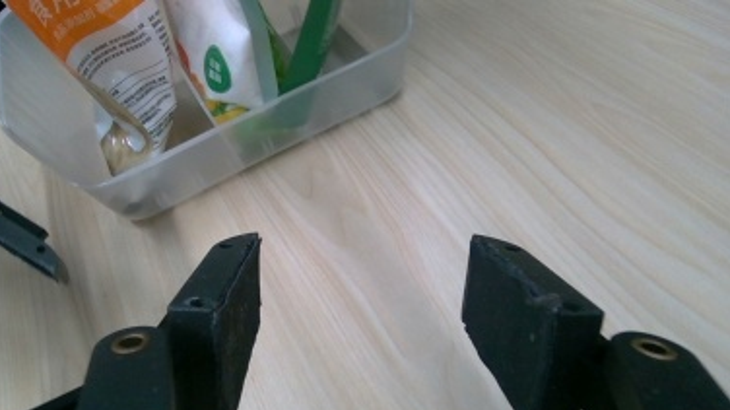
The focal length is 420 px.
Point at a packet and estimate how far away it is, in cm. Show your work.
Pixel: (105, 37)
Edges: (78, 79), (165, 24)
Size in pixels = √((165 - 78)² + (79 - 24)²) = 103 px
Physical size ≈ 5.8 cm
Depth = focal length × physical size / size in pixels = 420 × 5.8 / 103 = 23.7 cm
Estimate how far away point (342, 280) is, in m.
0.232
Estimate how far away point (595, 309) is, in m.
0.069
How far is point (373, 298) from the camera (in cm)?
22.4
